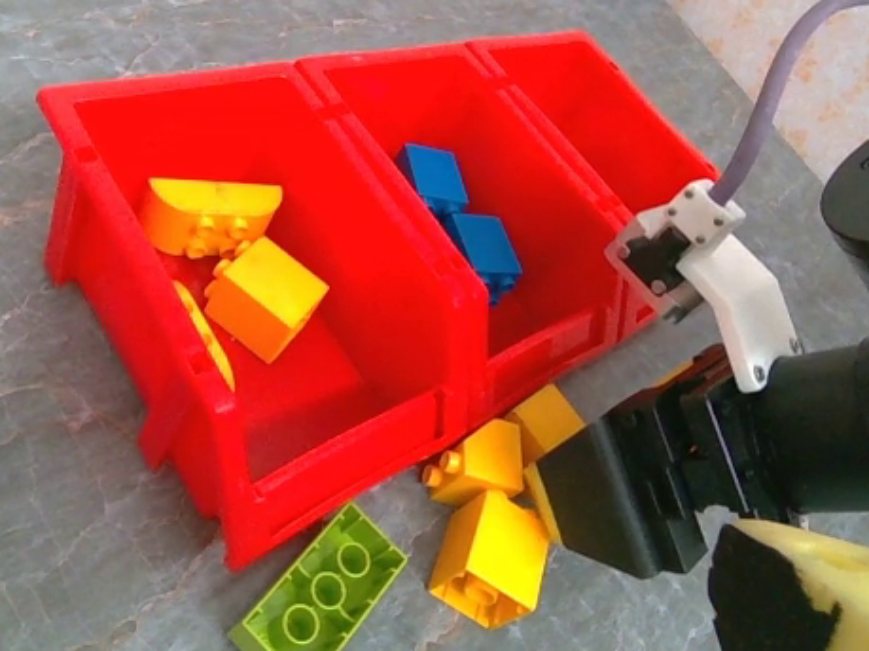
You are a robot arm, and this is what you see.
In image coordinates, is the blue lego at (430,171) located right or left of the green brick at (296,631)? right
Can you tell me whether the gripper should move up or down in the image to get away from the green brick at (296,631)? up
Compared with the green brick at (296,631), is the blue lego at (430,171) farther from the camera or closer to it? farther
